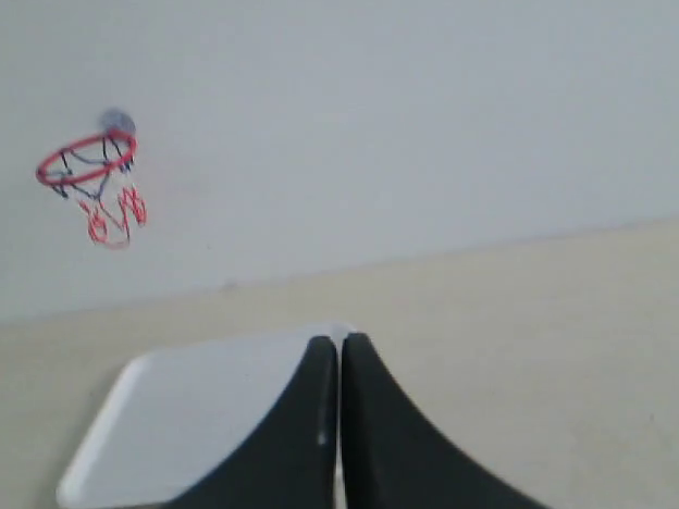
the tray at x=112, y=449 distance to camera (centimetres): 50
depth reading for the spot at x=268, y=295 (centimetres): 70
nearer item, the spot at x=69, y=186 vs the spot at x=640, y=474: spot at x=640, y=474
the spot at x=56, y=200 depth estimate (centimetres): 67
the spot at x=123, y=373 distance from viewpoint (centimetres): 59
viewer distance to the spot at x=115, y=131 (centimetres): 62
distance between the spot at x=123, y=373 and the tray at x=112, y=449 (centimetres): 10
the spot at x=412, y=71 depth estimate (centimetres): 58
